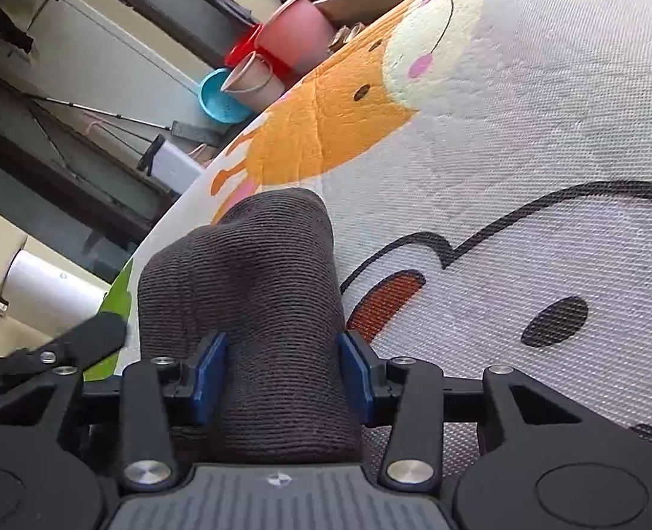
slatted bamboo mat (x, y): slatted bamboo mat not found
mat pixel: (543,129)
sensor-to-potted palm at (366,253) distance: not in the image
